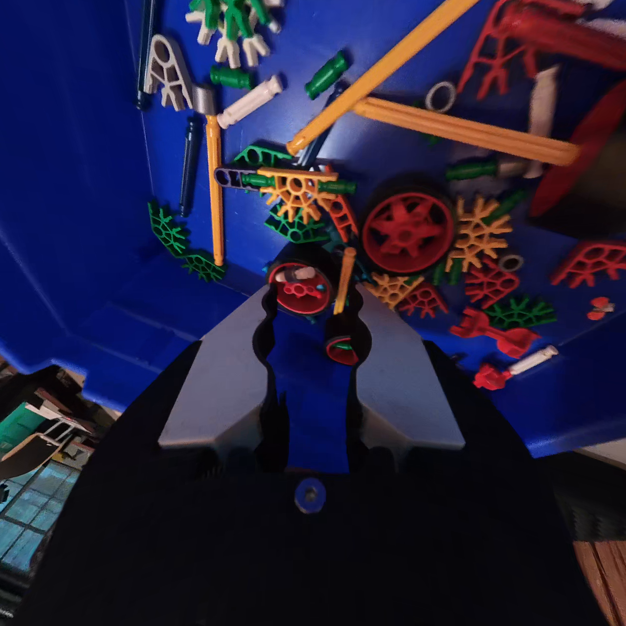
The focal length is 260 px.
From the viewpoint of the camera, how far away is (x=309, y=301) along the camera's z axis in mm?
164

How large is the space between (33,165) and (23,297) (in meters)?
0.058

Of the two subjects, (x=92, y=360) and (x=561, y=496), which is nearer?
(x=92, y=360)

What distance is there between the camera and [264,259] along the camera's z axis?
0.570 feet

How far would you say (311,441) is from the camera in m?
0.158

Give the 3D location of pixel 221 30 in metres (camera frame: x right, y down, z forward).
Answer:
(-0.034, -0.104, 0.097)

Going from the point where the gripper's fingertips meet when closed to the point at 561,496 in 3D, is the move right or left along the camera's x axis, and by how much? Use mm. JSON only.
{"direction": "right", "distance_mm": 202}

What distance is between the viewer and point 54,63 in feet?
0.303

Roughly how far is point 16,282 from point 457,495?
0.176 m

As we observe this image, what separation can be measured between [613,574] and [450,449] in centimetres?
54.9

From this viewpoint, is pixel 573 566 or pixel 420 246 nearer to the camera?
pixel 573 566

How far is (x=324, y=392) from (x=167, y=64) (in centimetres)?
18.3

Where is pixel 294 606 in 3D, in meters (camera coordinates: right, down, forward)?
(-0.003, 0.042, 0.038)

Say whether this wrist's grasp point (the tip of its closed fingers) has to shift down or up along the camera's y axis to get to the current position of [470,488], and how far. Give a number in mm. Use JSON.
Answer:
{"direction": "down", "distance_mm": 51}

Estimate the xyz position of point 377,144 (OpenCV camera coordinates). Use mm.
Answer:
(28, -72, 113)

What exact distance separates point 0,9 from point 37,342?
0.424ft

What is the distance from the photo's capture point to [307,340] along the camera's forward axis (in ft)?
0.640

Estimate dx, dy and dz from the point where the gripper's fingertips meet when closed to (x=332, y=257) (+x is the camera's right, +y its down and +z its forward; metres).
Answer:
(0.011, -0.017, 0.001)

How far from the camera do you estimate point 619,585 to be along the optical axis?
333 millimetres

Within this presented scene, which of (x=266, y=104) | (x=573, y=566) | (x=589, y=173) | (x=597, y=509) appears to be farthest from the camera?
(x=597, y=509)

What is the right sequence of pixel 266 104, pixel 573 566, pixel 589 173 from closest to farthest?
pixel 573 566 → pixel 589 173 → pixel 266 104

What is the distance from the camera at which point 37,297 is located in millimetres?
125

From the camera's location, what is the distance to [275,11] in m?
0.094

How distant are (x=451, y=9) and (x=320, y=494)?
0.132 m

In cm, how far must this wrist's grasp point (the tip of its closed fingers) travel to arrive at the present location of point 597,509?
29.6

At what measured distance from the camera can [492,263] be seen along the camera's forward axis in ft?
0.421
